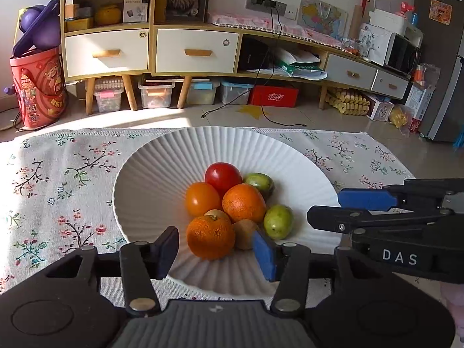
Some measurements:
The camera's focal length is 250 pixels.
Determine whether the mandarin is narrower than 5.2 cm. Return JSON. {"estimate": true}
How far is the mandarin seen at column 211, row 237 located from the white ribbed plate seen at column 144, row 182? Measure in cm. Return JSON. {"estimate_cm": 9.0}
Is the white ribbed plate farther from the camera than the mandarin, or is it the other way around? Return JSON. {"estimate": "white ribbed plate"}
